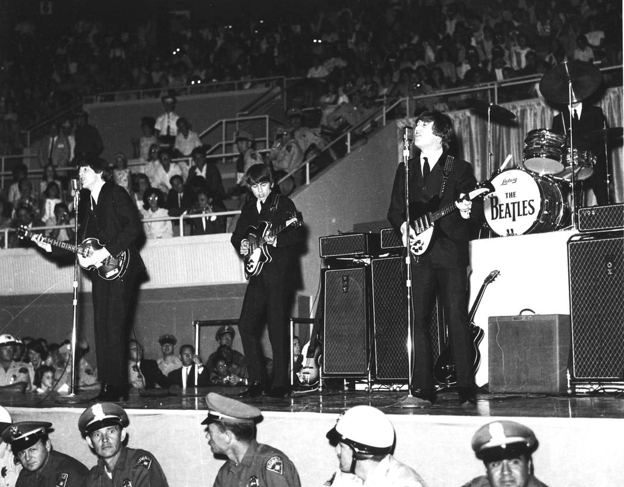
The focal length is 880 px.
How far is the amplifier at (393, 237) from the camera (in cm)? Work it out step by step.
Edges: (380, 246), (404, 246)
Real span ≈ 18.3 cm
Apparent span = 404 - 380 = 24 px
Distance from the camera = focal length · real span / apparent span = 880 · 18.3 / 24 = 671.0 cm
